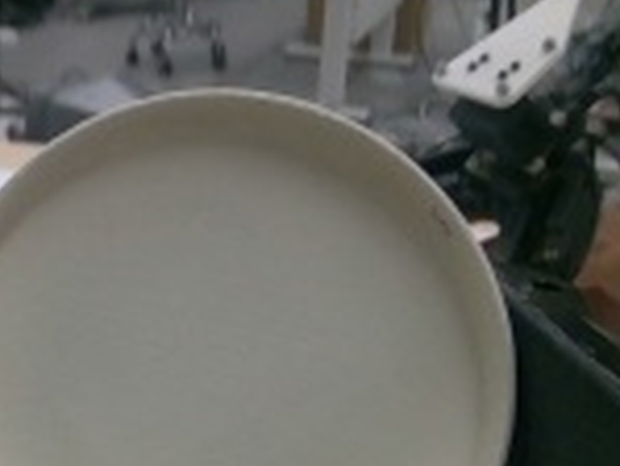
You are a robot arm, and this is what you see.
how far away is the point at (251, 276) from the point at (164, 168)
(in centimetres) approximately 1.4 cm
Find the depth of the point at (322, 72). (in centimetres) approximately 277.7 cm
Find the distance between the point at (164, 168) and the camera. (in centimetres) approximately 9.1 cm
